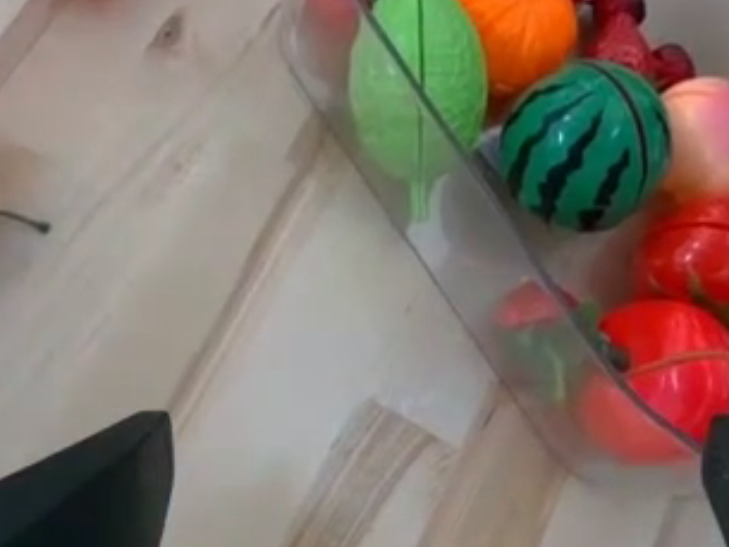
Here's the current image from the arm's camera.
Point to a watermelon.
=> x=582, y=144
